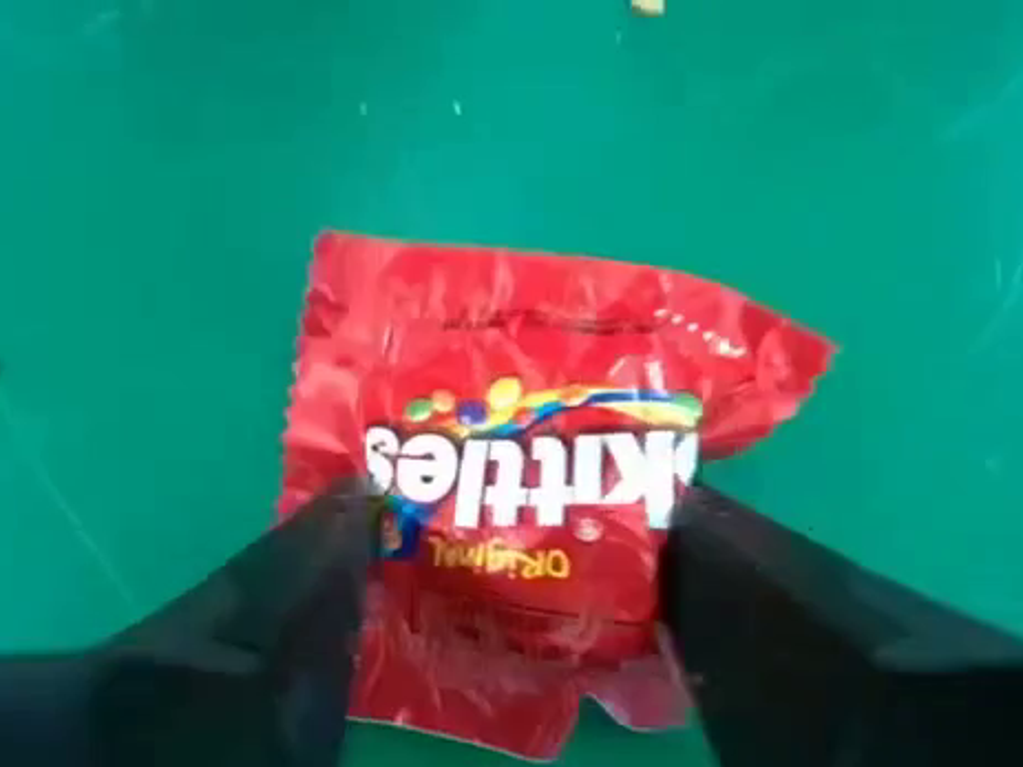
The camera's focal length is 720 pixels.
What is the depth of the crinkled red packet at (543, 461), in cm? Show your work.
Real span: about 6.8 cm
Edge pixels: (492, 746), (581, 257)
Span in pixels = sqrt((581 - 492)^2 + (746 - 257)^2) = 497 px
Distance from the camera = focal length * real span / span in pixels = 720 * 6.8 / 497 = 9.9 cm
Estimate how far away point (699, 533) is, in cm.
8.7
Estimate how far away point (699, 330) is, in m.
0.10
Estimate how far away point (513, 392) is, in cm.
9.1
